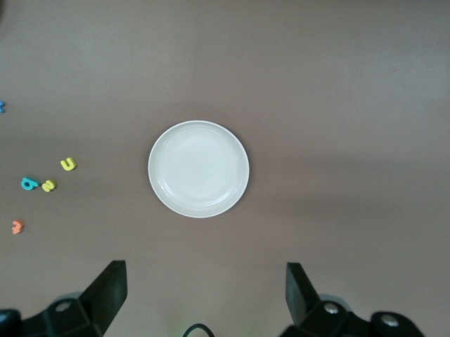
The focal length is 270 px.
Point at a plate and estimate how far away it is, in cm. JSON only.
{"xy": [199, 168], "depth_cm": 55.7}
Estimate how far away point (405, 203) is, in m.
0.57
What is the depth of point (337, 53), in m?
0.50
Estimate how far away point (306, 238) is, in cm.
59.7
